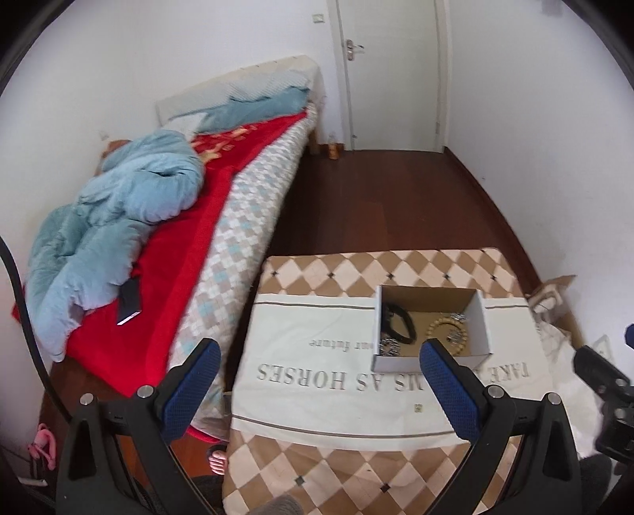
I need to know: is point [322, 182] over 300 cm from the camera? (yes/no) No.
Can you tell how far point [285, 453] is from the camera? 27.8 cm.
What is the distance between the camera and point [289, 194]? 160.3 cm.
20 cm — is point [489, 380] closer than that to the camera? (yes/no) No.
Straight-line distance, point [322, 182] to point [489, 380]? 160.2 cm.
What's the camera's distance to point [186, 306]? 43.8 cm.
